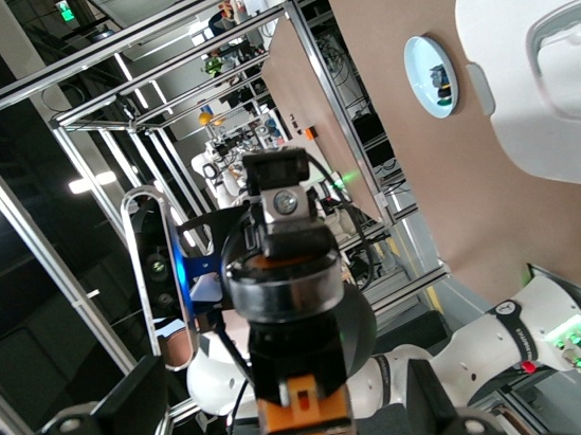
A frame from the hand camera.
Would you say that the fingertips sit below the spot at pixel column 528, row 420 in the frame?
No.
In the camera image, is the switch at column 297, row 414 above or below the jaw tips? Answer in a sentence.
The switch at column 297, row 414 appears below the jaw tips in the camera image.
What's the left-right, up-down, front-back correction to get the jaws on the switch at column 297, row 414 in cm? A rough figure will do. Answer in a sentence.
The TCP reaches the switch at column 297, row 414 after a tool-frame translation of 0 centimeters right, 1 centimeter down and 2 centimeters back.
